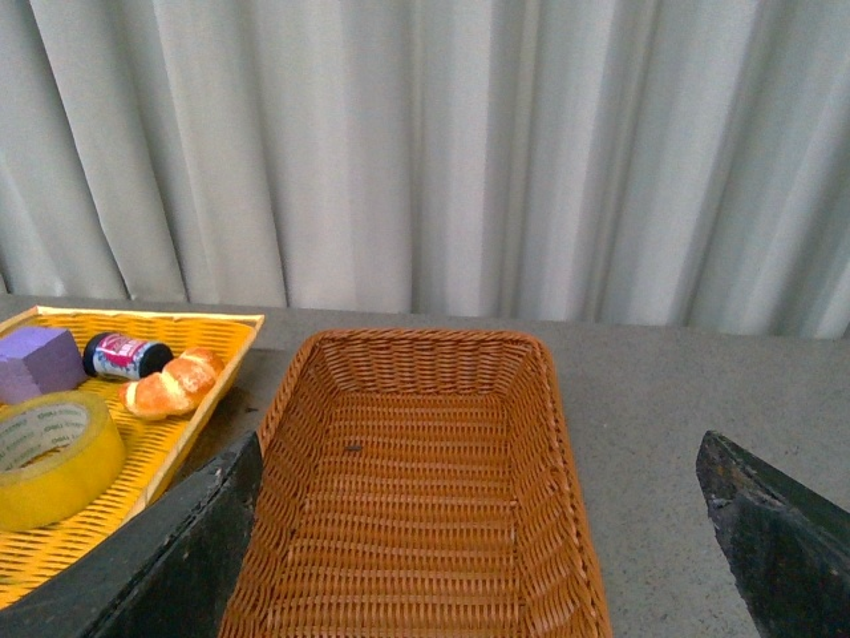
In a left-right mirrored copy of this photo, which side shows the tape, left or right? right
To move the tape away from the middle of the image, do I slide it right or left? left
